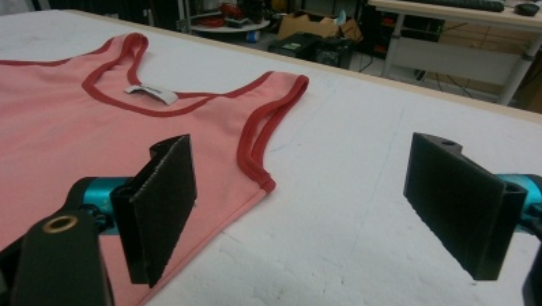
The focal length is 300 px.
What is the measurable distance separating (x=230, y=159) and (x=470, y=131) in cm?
21.5

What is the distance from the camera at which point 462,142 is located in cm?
24.8

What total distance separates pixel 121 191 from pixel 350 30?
8.050 feet

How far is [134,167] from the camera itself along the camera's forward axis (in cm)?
19.3

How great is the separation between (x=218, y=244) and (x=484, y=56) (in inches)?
67.68

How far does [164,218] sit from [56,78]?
310 millimetres

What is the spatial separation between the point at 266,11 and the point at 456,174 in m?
2.485

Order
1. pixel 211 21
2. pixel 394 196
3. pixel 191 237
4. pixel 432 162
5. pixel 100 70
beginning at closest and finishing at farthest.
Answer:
pixel 432 162
pixel 191 237
pixel 394 196
pixel 100 70
pixel 211 21

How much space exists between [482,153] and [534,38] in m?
1.500

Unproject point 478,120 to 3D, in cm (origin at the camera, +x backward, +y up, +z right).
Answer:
(-28.1, 3.1, 19.8)

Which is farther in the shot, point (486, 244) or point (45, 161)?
point (45, 161)

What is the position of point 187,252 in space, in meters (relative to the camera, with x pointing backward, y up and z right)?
(-0.147, -0.049, -0.042)

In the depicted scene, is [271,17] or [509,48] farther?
[271,17]

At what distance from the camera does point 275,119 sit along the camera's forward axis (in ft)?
0.852

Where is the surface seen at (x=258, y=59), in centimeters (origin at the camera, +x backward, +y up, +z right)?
(-39.0, 12.4, -1.7)

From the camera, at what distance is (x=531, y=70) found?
55.66 inches

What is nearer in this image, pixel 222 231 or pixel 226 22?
pixel 222 231

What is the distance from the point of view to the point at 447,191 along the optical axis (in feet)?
0.284

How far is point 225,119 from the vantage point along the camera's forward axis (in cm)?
23.4

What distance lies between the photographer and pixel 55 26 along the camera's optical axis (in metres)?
0.478

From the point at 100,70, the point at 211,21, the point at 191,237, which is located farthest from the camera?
the point at 211,21

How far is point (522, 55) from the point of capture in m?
1.325

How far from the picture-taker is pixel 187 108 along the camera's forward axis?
25.2 centimetres
